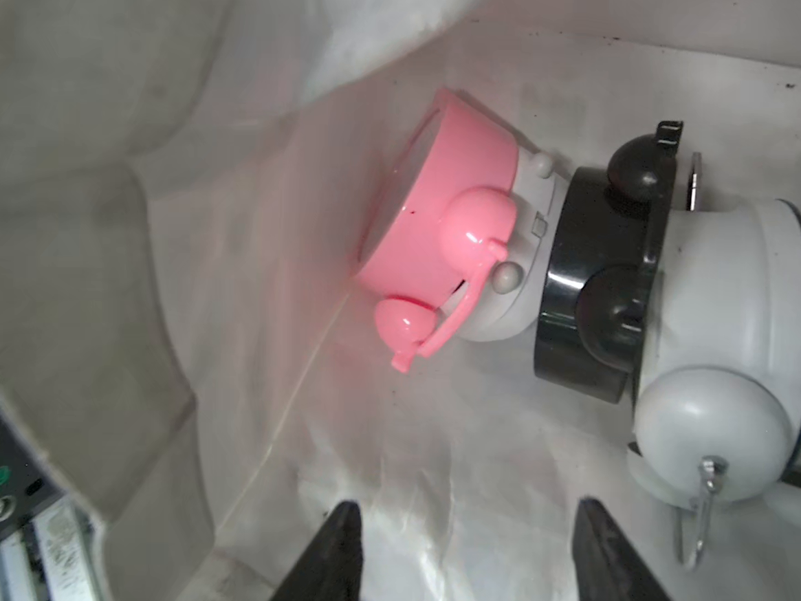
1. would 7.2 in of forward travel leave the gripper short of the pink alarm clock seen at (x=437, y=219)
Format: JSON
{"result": false}
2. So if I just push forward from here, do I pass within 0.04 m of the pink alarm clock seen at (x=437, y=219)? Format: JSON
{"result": true}
